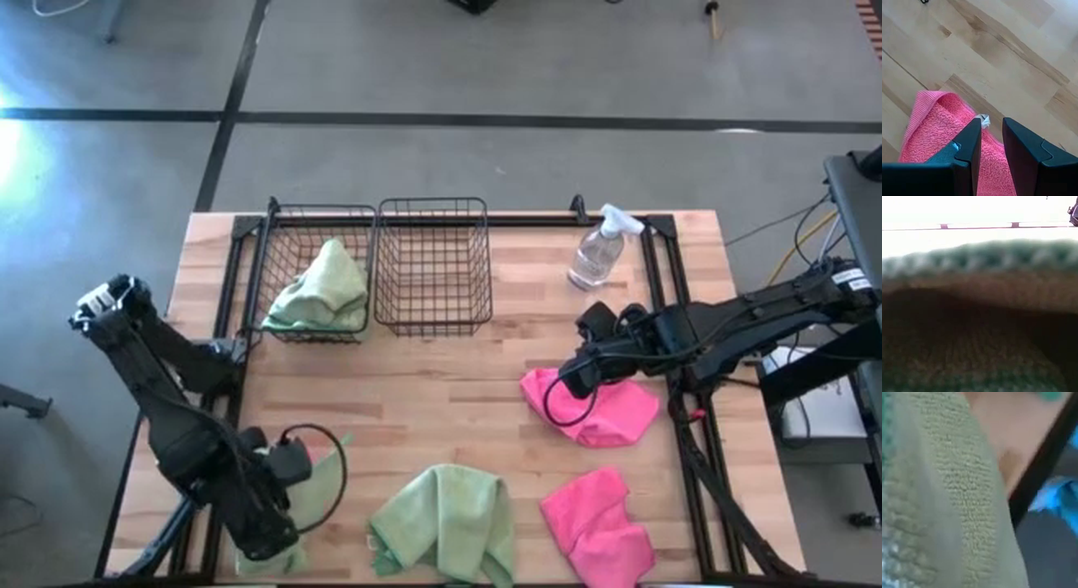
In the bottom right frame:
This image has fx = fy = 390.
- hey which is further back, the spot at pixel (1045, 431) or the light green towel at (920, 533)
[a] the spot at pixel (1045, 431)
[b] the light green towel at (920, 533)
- a
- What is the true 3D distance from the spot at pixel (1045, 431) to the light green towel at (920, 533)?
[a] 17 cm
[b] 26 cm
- b
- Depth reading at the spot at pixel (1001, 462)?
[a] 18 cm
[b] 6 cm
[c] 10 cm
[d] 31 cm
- d
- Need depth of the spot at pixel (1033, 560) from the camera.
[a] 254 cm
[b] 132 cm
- b
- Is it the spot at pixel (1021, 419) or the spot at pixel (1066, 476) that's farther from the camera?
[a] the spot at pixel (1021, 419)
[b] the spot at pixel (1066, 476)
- b
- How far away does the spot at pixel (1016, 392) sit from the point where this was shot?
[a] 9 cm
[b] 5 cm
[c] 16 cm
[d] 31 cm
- d
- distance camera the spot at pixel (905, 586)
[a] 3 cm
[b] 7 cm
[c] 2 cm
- b
